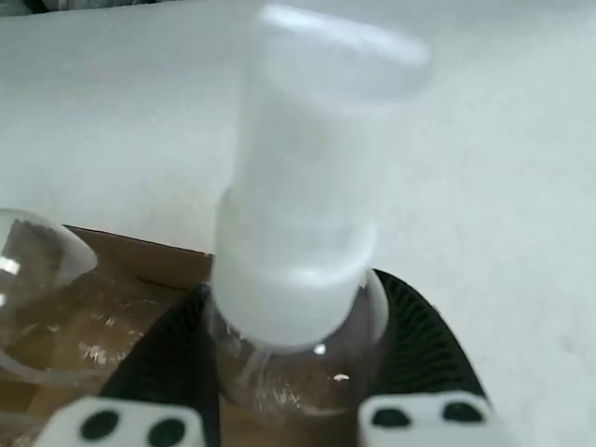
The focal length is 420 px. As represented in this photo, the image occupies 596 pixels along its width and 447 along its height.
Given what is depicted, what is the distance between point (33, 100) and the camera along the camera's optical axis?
23.2 centimetres

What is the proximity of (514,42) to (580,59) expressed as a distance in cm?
3.3

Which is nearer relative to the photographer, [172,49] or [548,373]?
[548,373]

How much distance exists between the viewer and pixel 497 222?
0.596 ft

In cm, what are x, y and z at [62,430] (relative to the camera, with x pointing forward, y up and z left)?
(6.5, -3.2, 3.8)

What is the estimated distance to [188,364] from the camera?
0.086m

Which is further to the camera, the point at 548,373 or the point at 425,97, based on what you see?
the point at 425,97

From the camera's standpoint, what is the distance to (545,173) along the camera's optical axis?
189 millimetres

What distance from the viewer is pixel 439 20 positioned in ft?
0.759

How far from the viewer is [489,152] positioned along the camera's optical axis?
0.642 feet

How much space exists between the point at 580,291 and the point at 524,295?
0.022m

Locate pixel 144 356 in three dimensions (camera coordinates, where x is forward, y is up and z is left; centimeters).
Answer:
(8.5, -2.7, 3.2)

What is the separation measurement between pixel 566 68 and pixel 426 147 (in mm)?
85

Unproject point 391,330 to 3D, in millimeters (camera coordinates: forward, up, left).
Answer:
(93, -24, -19)

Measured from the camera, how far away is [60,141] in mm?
219

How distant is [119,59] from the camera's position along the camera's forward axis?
0.788ft

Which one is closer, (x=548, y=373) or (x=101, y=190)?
(x=548, y=373)

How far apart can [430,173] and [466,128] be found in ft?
0.102

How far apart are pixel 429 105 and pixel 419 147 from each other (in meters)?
0.026

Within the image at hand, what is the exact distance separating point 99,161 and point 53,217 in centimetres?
3.4

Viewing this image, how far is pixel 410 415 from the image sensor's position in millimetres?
68
